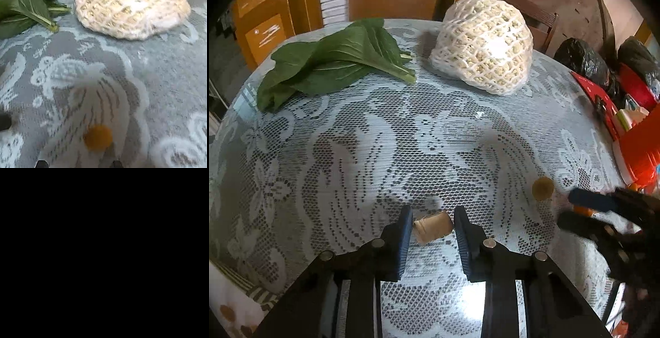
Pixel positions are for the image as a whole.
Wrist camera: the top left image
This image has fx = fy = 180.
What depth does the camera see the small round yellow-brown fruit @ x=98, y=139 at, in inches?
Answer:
The camera is 5.9 inches from the small round yellow-brown fruit @ x=98, y=139.
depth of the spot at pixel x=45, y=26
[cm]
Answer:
Roughly 30.3 centimeters.
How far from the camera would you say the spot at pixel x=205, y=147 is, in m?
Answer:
About 0.151 meters from the camera.
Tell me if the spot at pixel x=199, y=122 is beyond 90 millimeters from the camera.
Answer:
Yes.
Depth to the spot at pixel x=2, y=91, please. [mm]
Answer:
The spot at pixel x=2, y=91 sits about 233 millimeters away.
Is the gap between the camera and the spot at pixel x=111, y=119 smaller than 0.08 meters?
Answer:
No.
